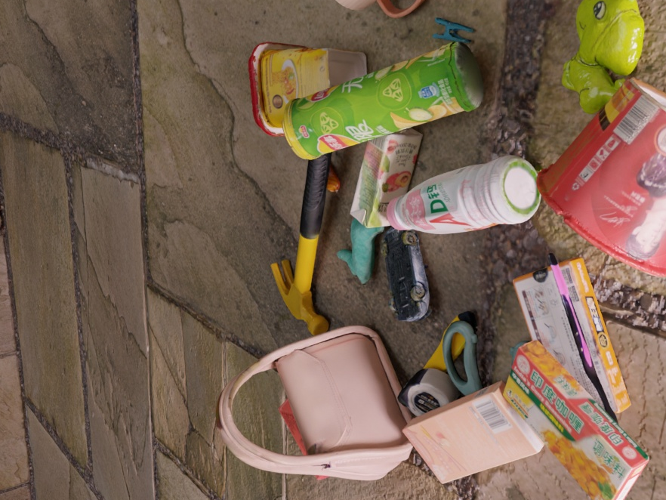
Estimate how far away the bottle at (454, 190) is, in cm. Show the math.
Edge pixels: (386, 210), (537, 186)
Physical span across the view ≈ 16.6 cm
Span in pixels = √((537 - 386)² + (210 - 186)²) = 153 px
Focal length ≈ 690 px
Depth = focal length · physical span / span in pixels = 690 · 16.6 / 153 = 74.9 cm
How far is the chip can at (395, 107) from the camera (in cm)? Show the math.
Edge pixels: (283, 133), (481, 72)
Physical span across the view ≈ 22.4 cm
Span in pixels = √((481 - 283)² + (133 - 72)²) = 207 px
Depth = focal length · physical span / span in pixels = 690 · 22.4 / 207 = 74.7 cm
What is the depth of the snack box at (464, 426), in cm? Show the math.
Edge pixels: (423, 459), (521, 417)
Physical span across the view ≈ 12.2 cm
Span in pixels = √((521 - 423)² + (459 - 417)²) = 107 px
Depth = focal length · physical span / span in pixels = 690 · 12.2 / 107 = 78.7 cm
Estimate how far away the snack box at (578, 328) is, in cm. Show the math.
Edge pixels: (561, 262), (615, 417)
Physical span across the view ≈ 16.4 cm
Span in pixels = √((615 - 561)² + (417 - 262)²) = 164 px
Depth = focal length · physical span / span in pixels = 690 · 16.4 / 164 = 69.0 cm
